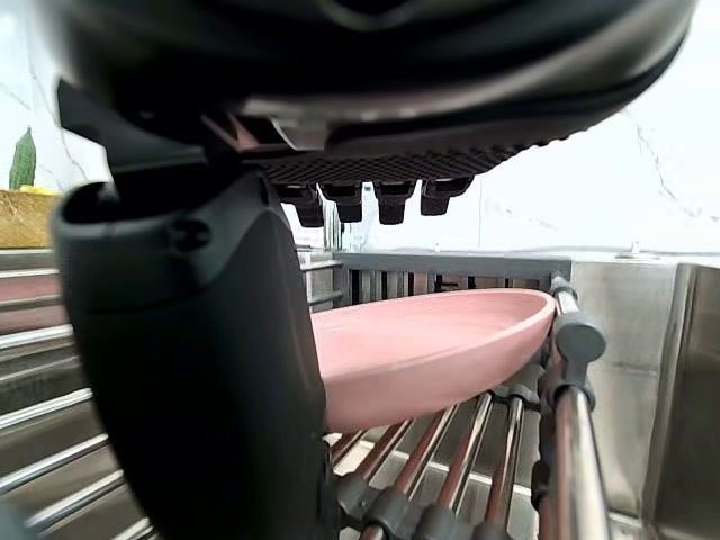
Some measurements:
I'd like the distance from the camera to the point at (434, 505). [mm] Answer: I'd say 138 mm.
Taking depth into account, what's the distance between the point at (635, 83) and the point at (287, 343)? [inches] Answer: About 2.9 in.
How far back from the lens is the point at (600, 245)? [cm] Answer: 36.8 cm.
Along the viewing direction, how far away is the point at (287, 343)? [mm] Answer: Its depth is about 64 mm.
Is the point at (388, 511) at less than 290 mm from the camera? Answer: Yep.
